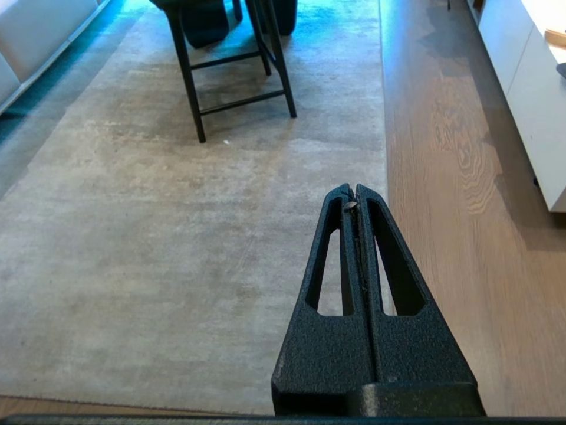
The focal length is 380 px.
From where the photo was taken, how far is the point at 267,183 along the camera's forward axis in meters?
1.428

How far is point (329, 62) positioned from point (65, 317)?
157.6 centimetres

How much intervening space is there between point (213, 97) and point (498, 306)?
1.481 metres

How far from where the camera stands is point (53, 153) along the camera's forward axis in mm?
1688

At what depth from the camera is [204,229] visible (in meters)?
1.327

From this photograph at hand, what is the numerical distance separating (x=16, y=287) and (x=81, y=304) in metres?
0.245

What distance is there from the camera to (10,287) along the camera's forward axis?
127.6 cm

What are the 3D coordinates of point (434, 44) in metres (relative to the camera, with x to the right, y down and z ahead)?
(0.803, -0.889, 1.942)

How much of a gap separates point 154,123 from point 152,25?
39.55 inches

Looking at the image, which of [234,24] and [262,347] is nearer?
[262,347]

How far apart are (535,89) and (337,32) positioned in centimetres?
122.1

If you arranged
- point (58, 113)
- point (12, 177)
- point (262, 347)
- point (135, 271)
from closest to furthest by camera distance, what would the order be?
1. point (262, 347)
2. point (135, 271)
3. point (12, 177)
4. point (58, 113)

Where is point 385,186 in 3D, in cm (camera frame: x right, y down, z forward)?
(36.8, -9.1, 132.0)

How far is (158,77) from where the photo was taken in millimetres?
1997

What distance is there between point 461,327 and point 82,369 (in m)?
1.049

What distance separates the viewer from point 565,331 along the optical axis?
0.946m

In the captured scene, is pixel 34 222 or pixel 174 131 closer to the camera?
pixel 34 222

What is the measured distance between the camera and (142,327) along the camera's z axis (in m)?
1.129

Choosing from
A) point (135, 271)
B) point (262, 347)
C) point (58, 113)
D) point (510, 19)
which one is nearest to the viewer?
point (262, 347)

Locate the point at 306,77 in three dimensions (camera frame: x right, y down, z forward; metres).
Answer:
(0.118, -0.660, 1.859)

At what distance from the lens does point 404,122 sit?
156.7 centimetres

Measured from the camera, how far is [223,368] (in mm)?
1025

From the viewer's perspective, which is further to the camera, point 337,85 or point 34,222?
point 337,85
